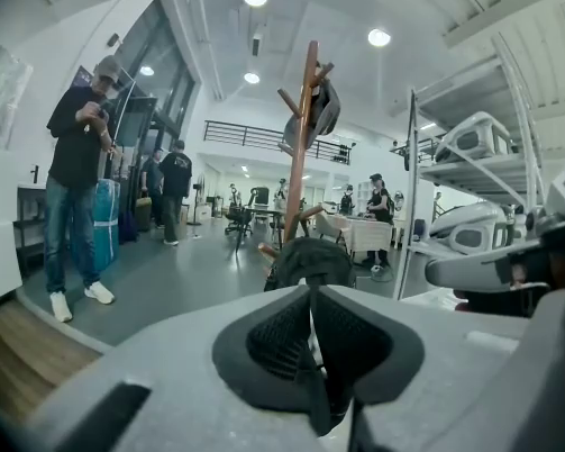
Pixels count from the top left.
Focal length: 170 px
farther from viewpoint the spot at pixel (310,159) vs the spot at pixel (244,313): The spot at pixel (310,159).
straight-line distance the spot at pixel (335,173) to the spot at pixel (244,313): 6.29 m.
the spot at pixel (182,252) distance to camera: 2.41 m.
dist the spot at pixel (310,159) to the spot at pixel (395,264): 4.61 m.
